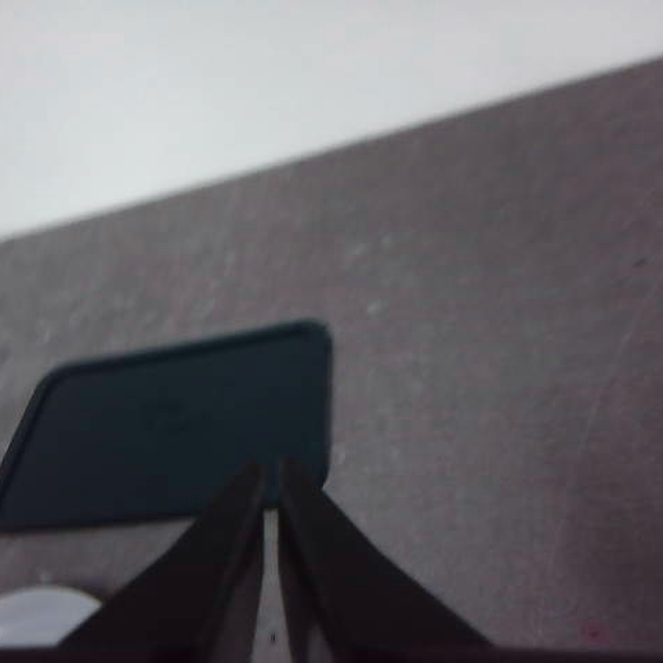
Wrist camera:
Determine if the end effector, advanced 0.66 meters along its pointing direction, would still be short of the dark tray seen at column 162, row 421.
nope
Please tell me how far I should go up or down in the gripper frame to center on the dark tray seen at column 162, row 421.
down 16.7 centimeters
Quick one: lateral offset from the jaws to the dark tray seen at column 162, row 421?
left 8.1 centimeters
